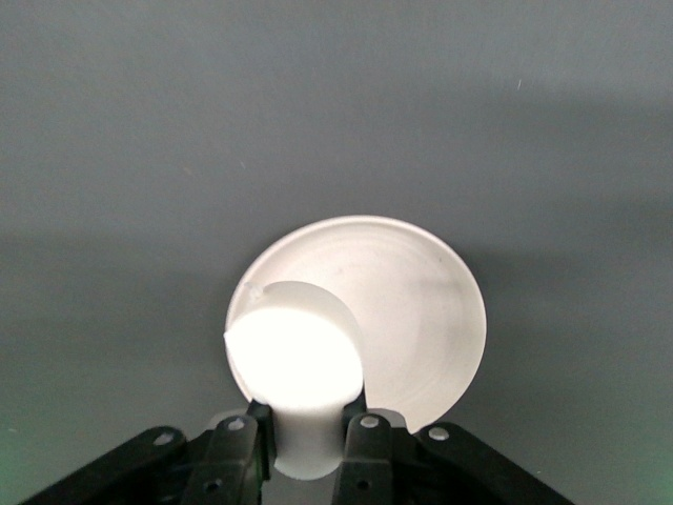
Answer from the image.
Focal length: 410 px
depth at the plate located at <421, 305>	329 millimetres
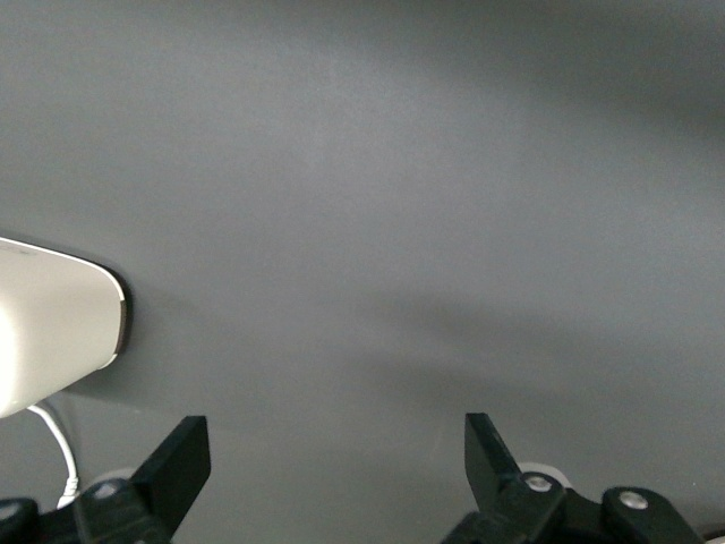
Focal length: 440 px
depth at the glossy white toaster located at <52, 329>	412 millimetres
